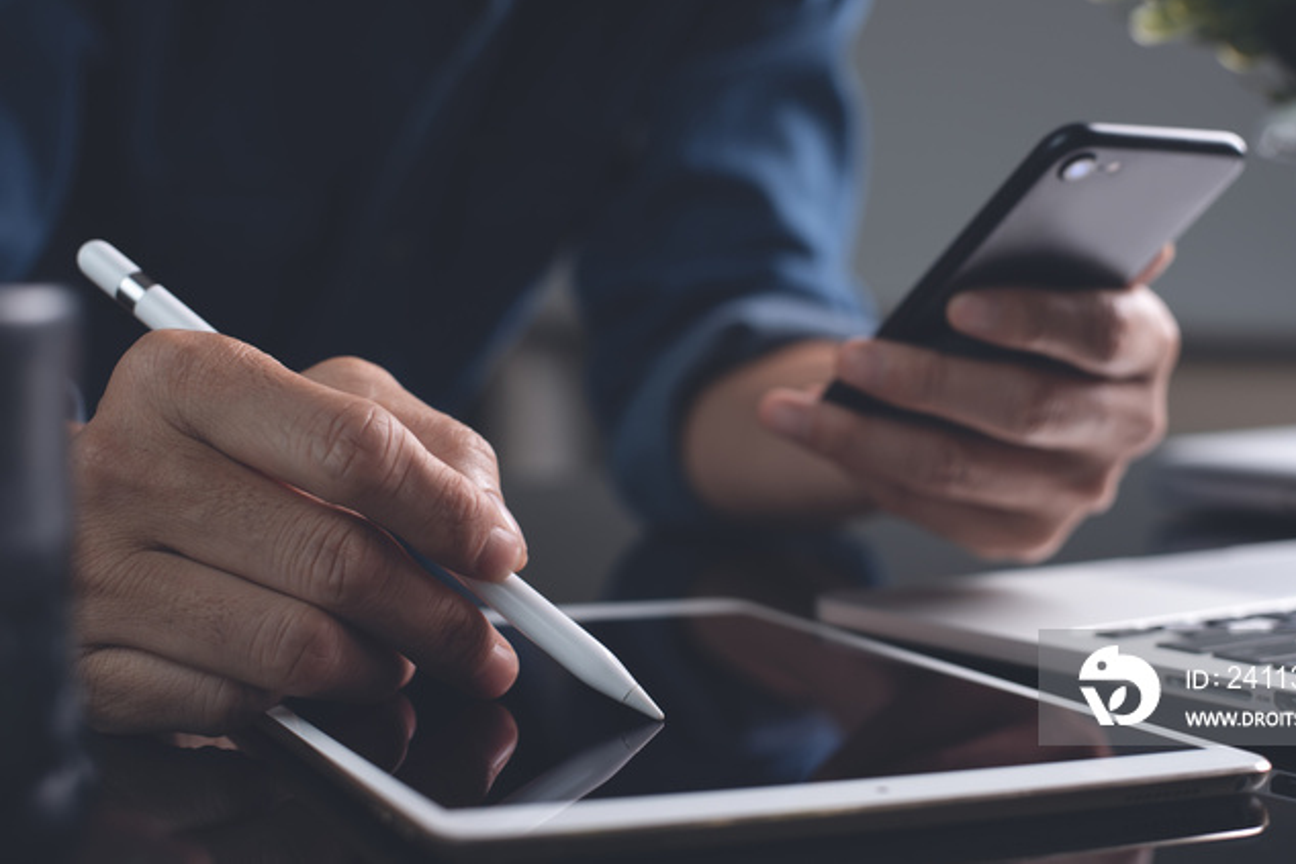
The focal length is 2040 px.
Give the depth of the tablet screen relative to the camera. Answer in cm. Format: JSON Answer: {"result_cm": 44.6}
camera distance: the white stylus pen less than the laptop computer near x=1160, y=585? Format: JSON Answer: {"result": true}
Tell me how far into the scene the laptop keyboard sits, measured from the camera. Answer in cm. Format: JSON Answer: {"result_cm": 48.1}
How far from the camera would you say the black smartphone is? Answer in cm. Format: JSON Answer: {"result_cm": 54.8}
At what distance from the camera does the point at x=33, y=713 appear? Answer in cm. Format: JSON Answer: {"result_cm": 33.7}
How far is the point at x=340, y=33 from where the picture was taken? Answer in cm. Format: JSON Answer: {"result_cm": 85.5}
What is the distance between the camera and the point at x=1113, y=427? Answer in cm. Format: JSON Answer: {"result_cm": 66.3}
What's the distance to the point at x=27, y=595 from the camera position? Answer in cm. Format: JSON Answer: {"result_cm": 33.3}
